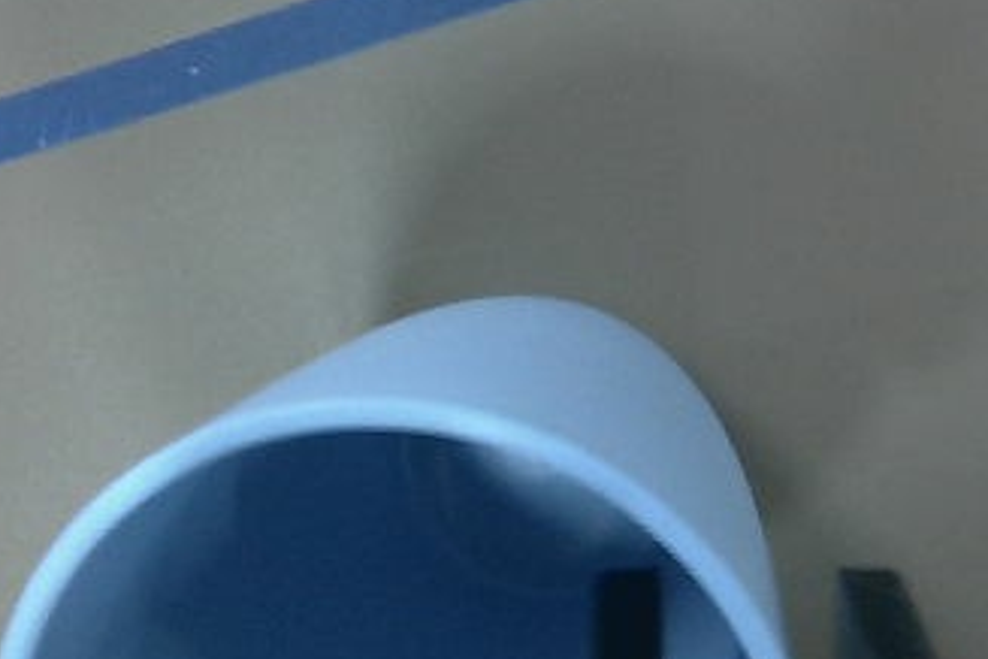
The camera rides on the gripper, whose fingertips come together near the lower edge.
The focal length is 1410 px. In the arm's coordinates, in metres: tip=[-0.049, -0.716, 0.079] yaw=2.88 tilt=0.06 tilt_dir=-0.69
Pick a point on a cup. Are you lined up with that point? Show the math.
Cup: at (342, 581)
Spot straight below the gripper: (755, 655)
Offset right in the picture: about -0.062 m
Offset up in the picture: about -0.010 m (as if seen from straight overhead; perspective puts the point's pixel above the landing spot)
Picture right, in the arm's axes = (cos(yaw), sin(yaw)) = (cos(2.88), sin(2.88)) = (-0.966, 0.259)
Picture up, in the arm's axes = (-sin(yaw), cos(yaw)) = (-0.259, -0.966)
Move = offset right * picture right + offset up * picture up = -0.062 * (-0.966, 0.259) + (-0.010) * (-0.259, -0.966) = (0.062, -0.006) m
New position = tip + move = (-0.049, -0.716) + (0.062, -0.006) = (0.013, -0.722) m
Distance to move = sqrt(0.062^2 + (-0.006)^2) = 0.062 m
Lined up (within 0.02 m)? 0.062 >= 0.02, so no
